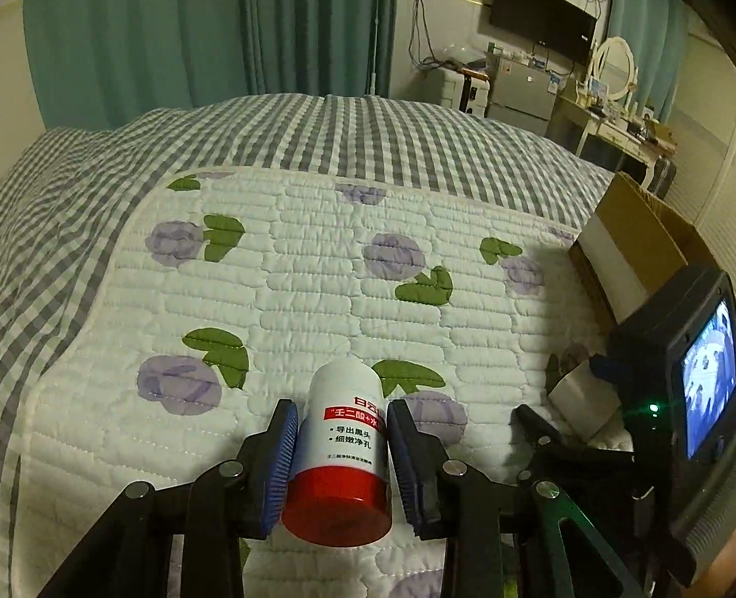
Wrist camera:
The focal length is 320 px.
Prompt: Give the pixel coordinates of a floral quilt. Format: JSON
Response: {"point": [300, 283]}

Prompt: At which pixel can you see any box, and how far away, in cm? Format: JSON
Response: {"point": [586, 397], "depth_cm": 19}

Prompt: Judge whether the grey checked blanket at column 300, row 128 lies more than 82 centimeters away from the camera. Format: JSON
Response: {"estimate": false}

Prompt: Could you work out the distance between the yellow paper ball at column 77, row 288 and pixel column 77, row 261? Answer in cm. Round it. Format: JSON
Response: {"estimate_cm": null}

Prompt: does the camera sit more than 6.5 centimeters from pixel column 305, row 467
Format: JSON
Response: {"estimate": true}

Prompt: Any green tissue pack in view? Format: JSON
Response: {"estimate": false}

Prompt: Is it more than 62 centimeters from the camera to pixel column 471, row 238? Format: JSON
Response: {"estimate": false}

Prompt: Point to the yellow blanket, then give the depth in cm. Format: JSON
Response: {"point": null, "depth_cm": null}

